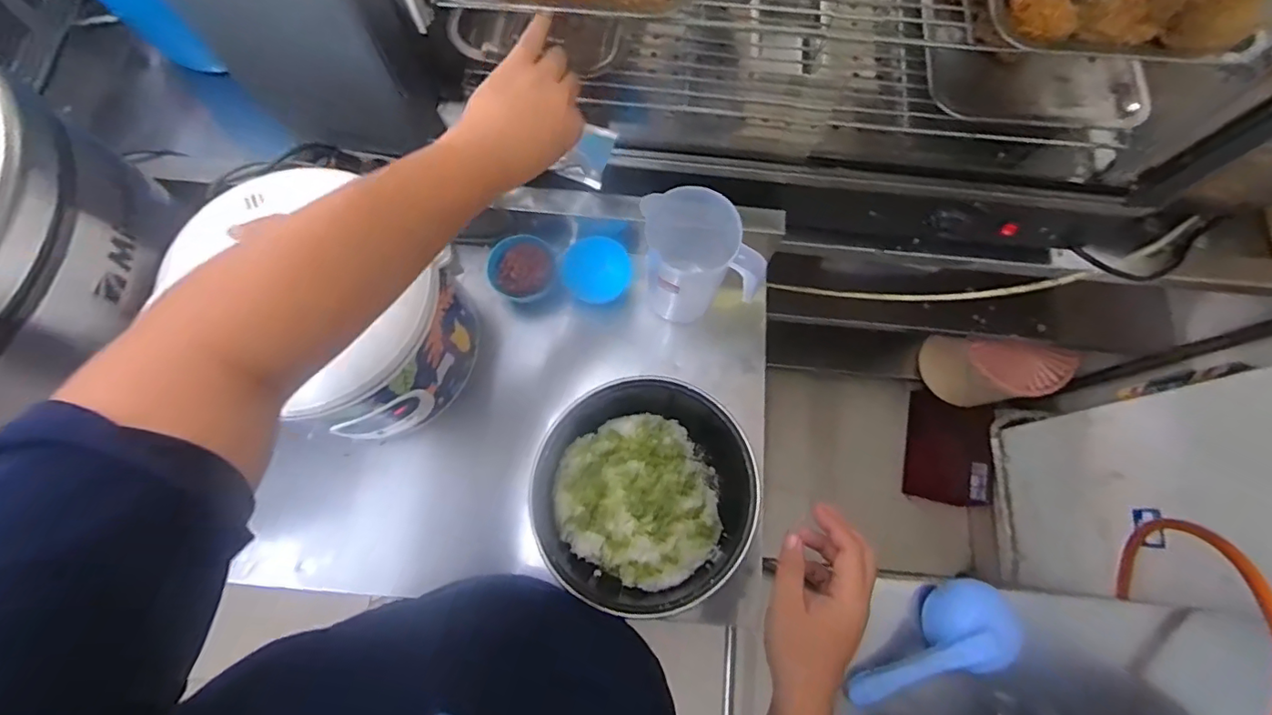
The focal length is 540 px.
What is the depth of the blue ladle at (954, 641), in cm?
61.1
